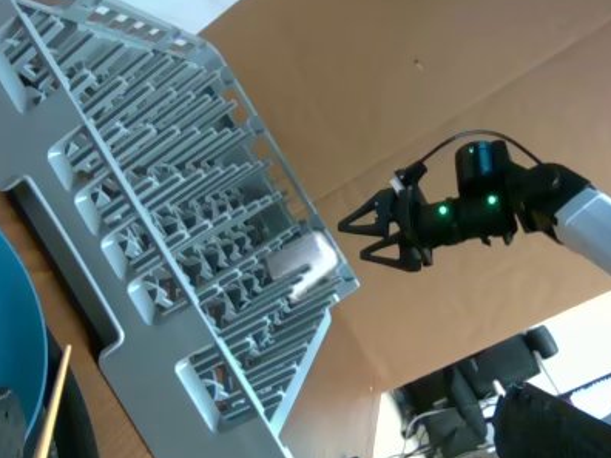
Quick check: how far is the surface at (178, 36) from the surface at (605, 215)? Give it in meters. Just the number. 0.570
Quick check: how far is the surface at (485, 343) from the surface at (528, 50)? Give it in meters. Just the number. 0.532
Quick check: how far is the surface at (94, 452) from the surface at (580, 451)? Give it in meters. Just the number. 0.318
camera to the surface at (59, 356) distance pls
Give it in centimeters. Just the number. 32.5
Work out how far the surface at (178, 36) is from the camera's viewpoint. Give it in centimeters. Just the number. 69.0
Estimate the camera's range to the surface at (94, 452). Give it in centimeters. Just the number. 31.3
